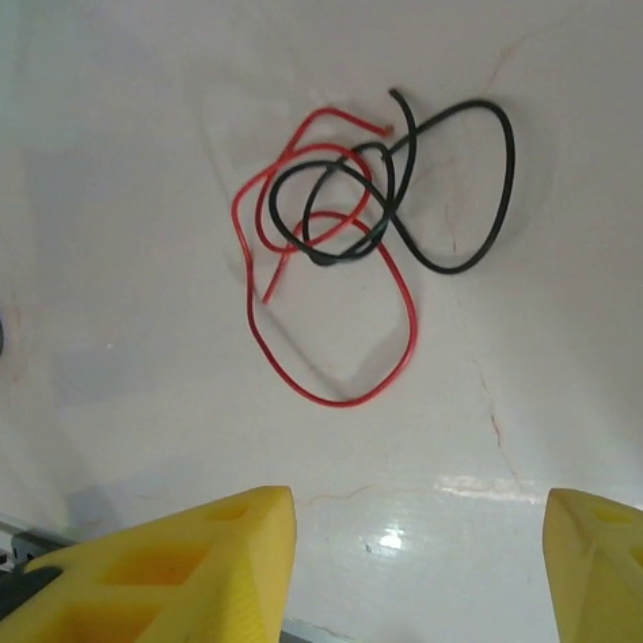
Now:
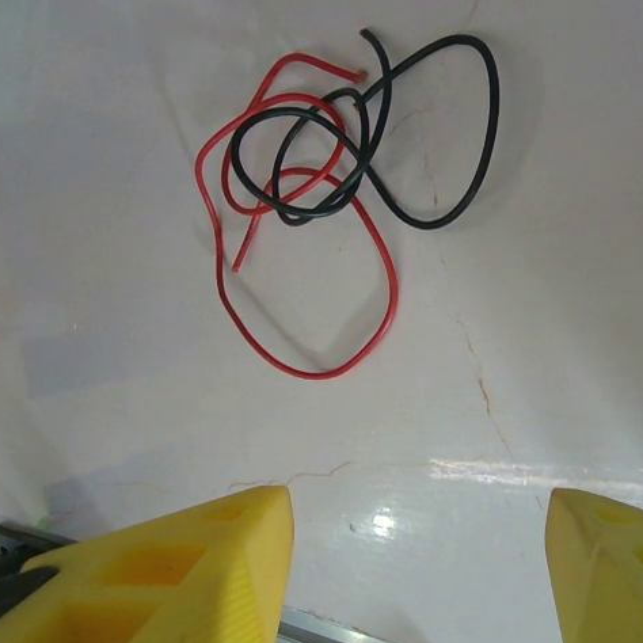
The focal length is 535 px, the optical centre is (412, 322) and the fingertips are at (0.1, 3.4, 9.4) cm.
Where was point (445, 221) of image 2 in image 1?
[463, 268]
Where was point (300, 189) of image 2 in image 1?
[329, 232]
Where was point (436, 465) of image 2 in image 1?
[449, 493]
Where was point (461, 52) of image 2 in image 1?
[481, 114]
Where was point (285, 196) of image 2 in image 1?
[315, 238]
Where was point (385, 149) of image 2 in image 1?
[409, 198]
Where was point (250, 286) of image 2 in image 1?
[278, 318]
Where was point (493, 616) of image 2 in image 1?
[499, 638]
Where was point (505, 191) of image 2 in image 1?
[519, 243]
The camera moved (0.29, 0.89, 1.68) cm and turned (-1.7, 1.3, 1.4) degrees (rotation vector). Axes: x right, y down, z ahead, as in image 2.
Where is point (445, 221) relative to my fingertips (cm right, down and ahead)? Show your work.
In image 1: (463, 268)
Lens distortion: small
With the camera's turn undone = (463, 268) rotated by (1.7, -1.3, -1.4) degrees = (449, 251)
Shift in y = 251 - 221 = 30 px
Pixels from centre = 251 - 322 = -71 px
Depth = (focal length * move down - pixels from centre * move ahead) / shift = (535 * 0.89 - (-71) * 1.68) / 30 = (476.15 - (-119.28)) / 30 = 595.43 / 30 = 19.8 cm
Right of the camera = (x - centre x) * depth / focal length = (445 - 412) * 19.8 / 535 = 1.2 cm
Down from the camera = (y - centre y) * depth / focal length = (221 - 322) * 19.8 / 535 = -3.7 cm
From the fingertips = (right, down, depth) - fingertips = (1.2, -3.7, 19.8) - (0.1, 3.4, 9.4) = (1.1, -7.1, 10.4) cm
If I closed now, would that point be between the fingertips? no
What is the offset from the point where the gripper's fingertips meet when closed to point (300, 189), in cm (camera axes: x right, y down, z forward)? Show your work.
In image 1: (329, 232)
Lens distortion: small
With the camera's turn undone = (329, 232) rotated by (1.7, -1.3, -1.4) degrees = (314, 217)
Shift in y = 217 - 189 = 28 px
Pixels from centre = 217 - 322 = -105 px
Depth = (focal length * move down - pixels from centre * move ahead) / shift = (535 * 0.89 - (-105) * 1.68) / 28 = (476.15 - (-176.4)) / 28 = 652.55 / 28 = 23.3 cm
Right of the camera = (x - centre x) * depth / focal length = (300 - 412) * 23.3 / 535 = -4.9 cm
Down from the camera = (y - centre y) * depth / focal length = (189 - 322) * 23.3 / 535 = -5.8 cm
From the fingertips = (right, down, depth) - fingertips = (-4.9, -5.8, 23.3) - (0.1, 3.4, 9.4) = (-5.0, -9.2, 13.9) cm
If I closed now, would that point be between the fingertips? no
